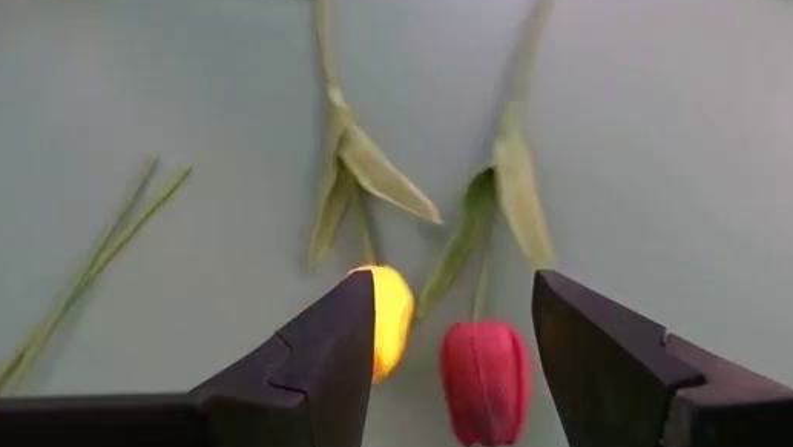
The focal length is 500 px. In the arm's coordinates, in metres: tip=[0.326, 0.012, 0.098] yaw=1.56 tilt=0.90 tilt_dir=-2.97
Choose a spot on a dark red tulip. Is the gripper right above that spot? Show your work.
Dark red tulip: pixel (483, 380)
Where the gripper would land: (497, 367)
Offset right in the image ~ -0.005 m
Offset up in the image ~ -0.004 m
Image right, in the arm's axes = (cos(yaw), sin(yaw)) = (cos(1.56), sin(1.56)) = (0.011, 1.000)
Image up, in the arm's axes = (-sin(yaw), cos(yaw)) = (-1.000, 0.011)
Move = offset right * image right + offset up * image up = -0.005 * (0.011, 1.000) + (-0.004) * (-1.000, 0.011) = (0.004, -0.005) m
Goal = tip + move = (0.326, 0.012) + (0.004, -0.005) = (0.330, 0.007) m
Length of the move = sqrt(0.004**2 + (-0.005)**2) = 0.006 m
Lined up (within 0.02 m)? 0.006 < 0.02, so yes
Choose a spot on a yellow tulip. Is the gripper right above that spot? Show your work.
Yellow tulip: pixel (387, 318)
Where the gripper would land: (497, 367)
Offset right in the image ~ -0.040 m
Offset up in the image ~ 0.019 m
Image right, in the arm's axes = (cos(yaw), sin(yaw)) = (cos(1.56), sin(1.56)) = (0.011, 1.000)
Image up, in the arm's axes = (-sin(yaw), cos(yaw)) = (-1.000, 0.011)
Move = offset right * image right + offset up * image up = -0.040 * (0.011, 1.000) + 0.019 * (-1.000, 0.011) = (-0.019, -0.040) m
Goal = tip + move = (0.326, 0.012) + (-0.019, -0.040) = (0.307, -0.028) m
Length of the move = sqrt((-0.019)**2 + (-0.040)**2) = 0.044 m
Lined up (within 0.02 m)? 0.044 >= 0.02, so no
